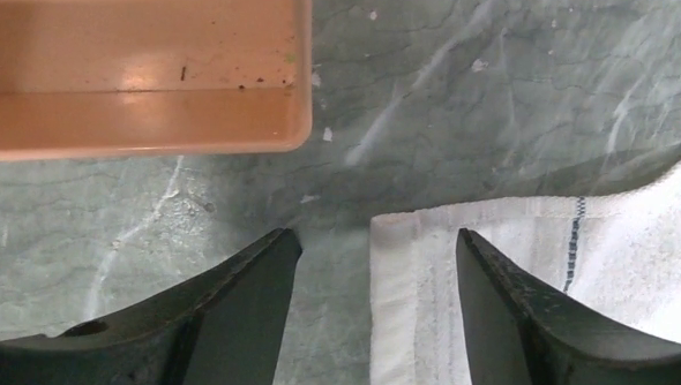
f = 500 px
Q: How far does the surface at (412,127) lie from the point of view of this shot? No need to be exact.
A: ~14 centimetres
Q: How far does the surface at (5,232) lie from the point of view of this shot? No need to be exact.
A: ~15 centimetres
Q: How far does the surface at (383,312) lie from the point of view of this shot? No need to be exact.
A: ~17 centimetres
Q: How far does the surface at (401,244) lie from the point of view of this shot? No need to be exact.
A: ~16 centimetres
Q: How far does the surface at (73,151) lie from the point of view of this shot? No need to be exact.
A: ~10 centimetres
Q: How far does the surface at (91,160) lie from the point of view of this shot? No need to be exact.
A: ~14 centimetres
